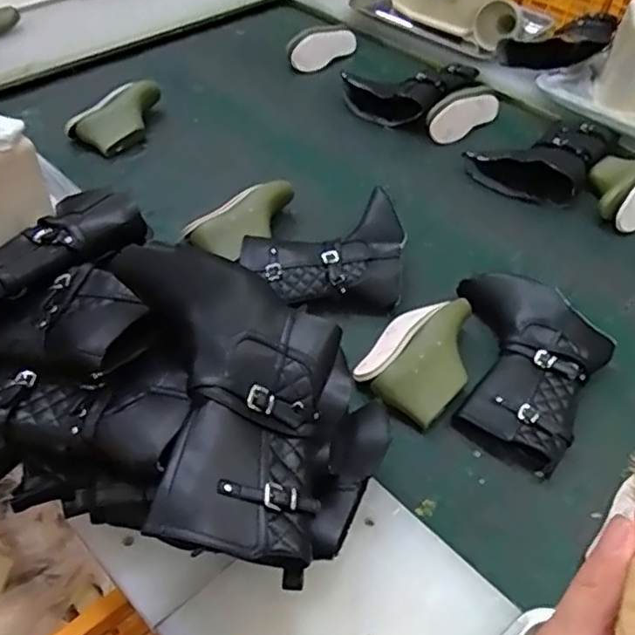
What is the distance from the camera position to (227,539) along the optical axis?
43.9 centimetres

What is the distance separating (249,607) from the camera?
55.0 cm

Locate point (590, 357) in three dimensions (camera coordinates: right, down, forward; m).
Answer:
(0.332, 0.049, 0.778)

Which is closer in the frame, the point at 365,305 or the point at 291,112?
the point at 365,305

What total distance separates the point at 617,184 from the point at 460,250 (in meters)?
0.269

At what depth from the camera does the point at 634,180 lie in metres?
1.020

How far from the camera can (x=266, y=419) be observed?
0.506 m

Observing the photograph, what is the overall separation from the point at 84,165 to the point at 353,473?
84.0cm

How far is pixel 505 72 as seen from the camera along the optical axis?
1302mm

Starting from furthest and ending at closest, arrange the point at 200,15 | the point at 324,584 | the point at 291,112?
the point at 200,15 → the point at 291,112 → the point at 324,584

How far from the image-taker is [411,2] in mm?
1420

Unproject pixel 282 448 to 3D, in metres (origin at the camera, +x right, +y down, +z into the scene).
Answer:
(-0.029, 0.106, 0.502)

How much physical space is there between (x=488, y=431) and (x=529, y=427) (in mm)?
44

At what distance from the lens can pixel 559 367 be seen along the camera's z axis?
75.8 cm

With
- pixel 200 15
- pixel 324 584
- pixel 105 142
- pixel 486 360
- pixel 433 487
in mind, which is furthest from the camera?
pixel 200 15

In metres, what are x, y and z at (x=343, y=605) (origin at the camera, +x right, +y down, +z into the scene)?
(0.024, 0.263, 0.562)

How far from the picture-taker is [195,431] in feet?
1.565

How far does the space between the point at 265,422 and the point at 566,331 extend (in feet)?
1.476

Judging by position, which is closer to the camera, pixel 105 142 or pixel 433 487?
pixel 433 487

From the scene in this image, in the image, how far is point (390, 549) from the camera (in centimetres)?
59.0

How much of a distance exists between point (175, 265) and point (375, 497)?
29.7cm

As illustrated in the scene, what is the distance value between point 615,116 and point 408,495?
0.876 metres

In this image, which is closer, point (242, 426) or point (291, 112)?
point (242, 426)
